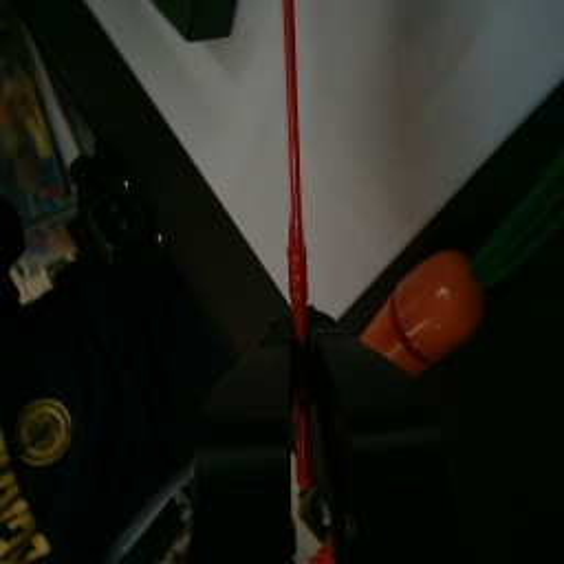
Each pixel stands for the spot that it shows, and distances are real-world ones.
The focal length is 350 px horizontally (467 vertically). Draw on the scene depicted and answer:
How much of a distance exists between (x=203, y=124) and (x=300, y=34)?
0.10 metres

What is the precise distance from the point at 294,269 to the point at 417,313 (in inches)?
3.30

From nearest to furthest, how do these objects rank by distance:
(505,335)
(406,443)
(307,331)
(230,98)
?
(406,443) < (307,331) < (505,335) < (230,98)

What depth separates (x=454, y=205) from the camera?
166 millimetres

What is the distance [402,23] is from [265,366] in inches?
5.14

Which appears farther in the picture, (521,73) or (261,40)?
(261,40)

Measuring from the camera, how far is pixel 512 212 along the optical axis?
0.478ft

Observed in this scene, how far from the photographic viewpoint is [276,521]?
6.7 centimetres

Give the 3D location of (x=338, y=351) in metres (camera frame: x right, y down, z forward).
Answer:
(0.016, 0.015, 0.101)

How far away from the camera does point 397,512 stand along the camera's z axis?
67 mm

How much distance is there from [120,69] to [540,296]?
319 millimetres

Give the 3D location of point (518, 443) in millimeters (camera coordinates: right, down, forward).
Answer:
(131, 67, 190)

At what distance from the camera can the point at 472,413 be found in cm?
20.1

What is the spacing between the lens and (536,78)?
0.428ft

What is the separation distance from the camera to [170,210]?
31.5cm

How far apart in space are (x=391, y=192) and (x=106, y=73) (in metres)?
0.26

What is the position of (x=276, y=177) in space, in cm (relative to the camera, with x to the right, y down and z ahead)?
(-0.5, -5.2, 22.6)

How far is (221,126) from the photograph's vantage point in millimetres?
239

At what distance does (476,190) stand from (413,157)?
31mm

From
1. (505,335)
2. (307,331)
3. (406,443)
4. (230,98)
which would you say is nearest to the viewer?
(406,443)

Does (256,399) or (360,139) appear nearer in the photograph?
(256,399)

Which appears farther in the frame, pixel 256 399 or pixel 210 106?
pixel 210 106

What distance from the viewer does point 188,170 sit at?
28.0 cm
